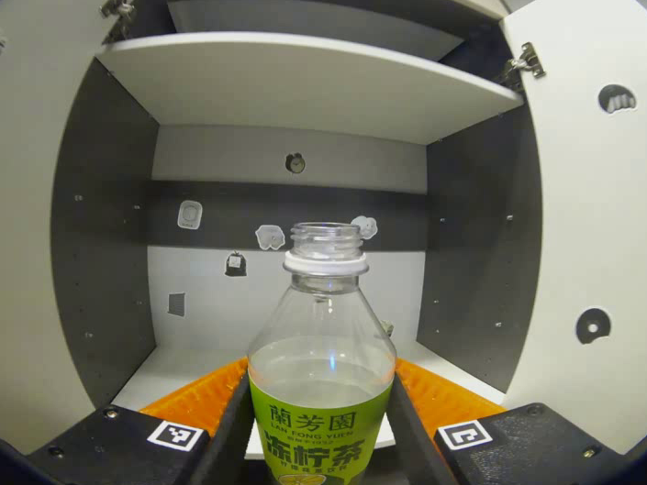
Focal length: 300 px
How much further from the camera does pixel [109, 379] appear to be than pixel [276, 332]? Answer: 128 millimetres.
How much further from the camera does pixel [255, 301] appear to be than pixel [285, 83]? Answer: 162 millimetres.
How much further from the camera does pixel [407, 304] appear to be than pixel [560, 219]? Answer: 295 millimetres.
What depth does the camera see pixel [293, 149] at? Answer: 453 millimetres.
